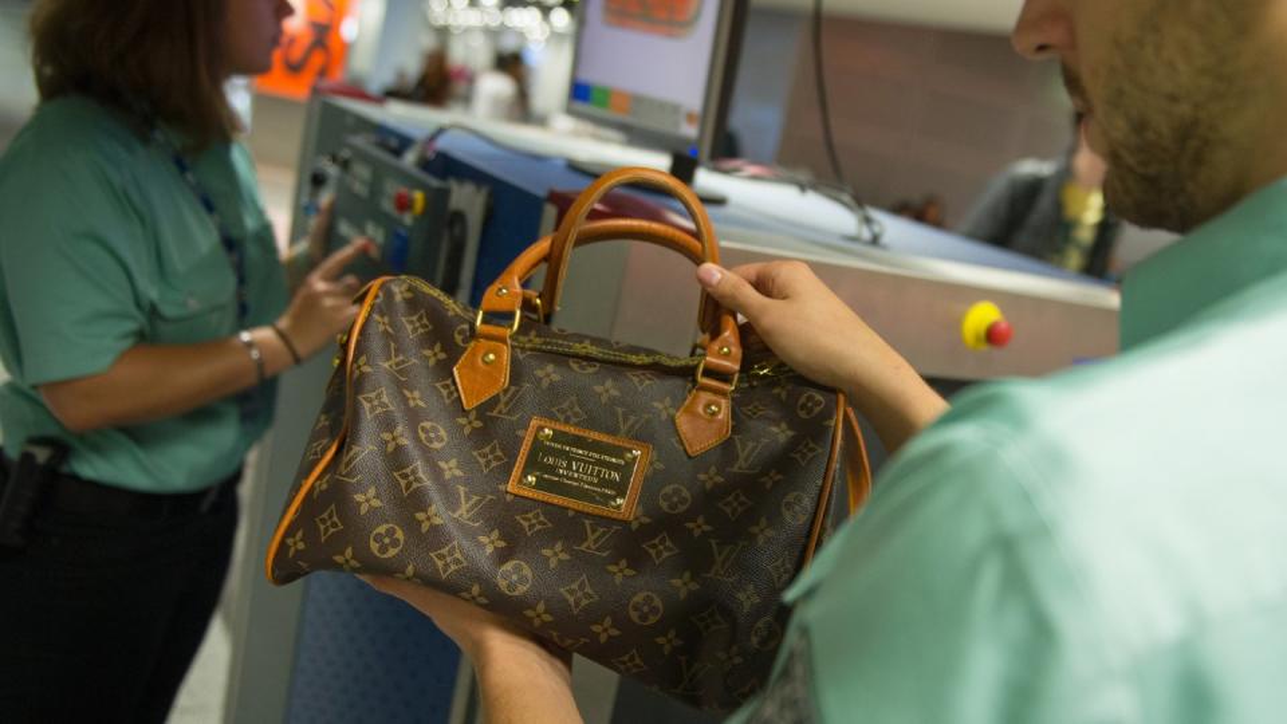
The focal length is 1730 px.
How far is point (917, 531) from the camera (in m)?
0.672
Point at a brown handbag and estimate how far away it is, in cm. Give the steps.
Location: (578, 469)
Opposite edges: (326, 410), (830, 528)
Span in the image = sqrt((830 - 326)**2 + (528 - 410)**2) = 518 px
Physical span ~ 29.3 cm
Distance = focal length * physical span / span in the image = 1730 * 29.3 / 518 = 97.9 cm
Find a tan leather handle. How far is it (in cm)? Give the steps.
Location: (555, 252)
Opposite edges: (494, 282), (740, 338)
Span in the image = sqrt((740 - 494)**2 + (338 - 282)**2) = 252 px
Physical span ~ 14.4 cm
Distance = focal length * physical span / span in the image = 1730 * 14.4 / 252 = 98.9 cm
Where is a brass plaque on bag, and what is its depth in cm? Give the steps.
Location: (581, 469)
Opposite edges: (519, 457), (642, 481)
Span in the image = sqrt((642 - 519)**2 + (481 - 457)**2) = 125 px
Physical span ~ 7.1 cm
Distance = focal length * physical span / span in the image = 1730 * 7.1 / 125 = 98.3 cm
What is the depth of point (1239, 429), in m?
0.666
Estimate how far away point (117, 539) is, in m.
1.378
